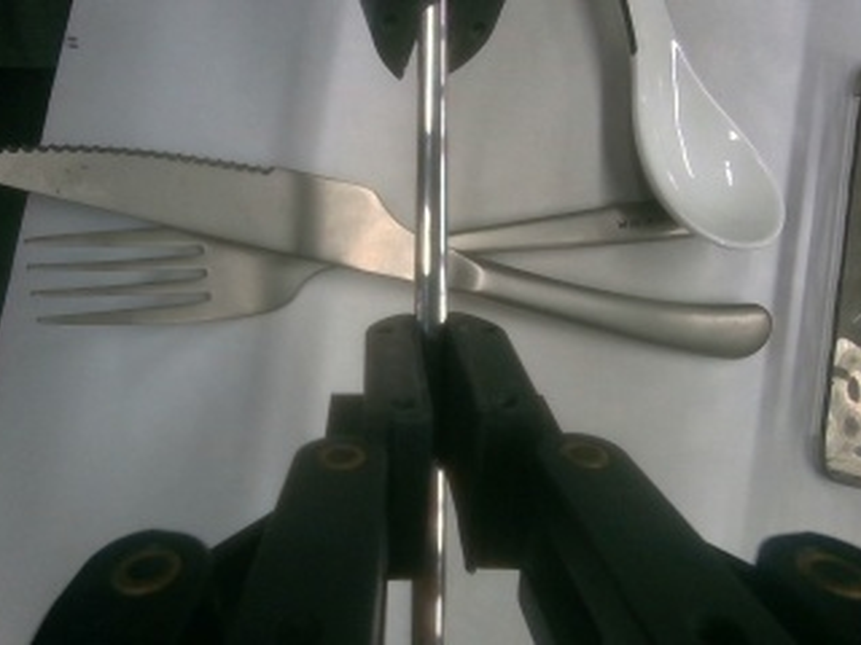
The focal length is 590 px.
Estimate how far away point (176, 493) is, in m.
0.145
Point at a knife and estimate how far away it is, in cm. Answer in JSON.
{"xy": [278, 208], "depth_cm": 14.2}
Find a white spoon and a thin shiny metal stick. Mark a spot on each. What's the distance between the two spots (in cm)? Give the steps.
White spoon: at (706, 170), depth ≈ 18.3 cm
Thin shiny metal stick: at (431, 205), depth ≈ 9.2 cm
Difference in the image plane ≈ 9.9 cm
Depth difference = 18.3 − 9.2 = 9.1 cm
Total distance = √(difference in the image plane² + depth difference²) = √(9.9² + 9.1²) = 13.4 cm
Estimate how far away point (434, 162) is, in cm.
9.1
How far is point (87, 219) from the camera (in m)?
0.138
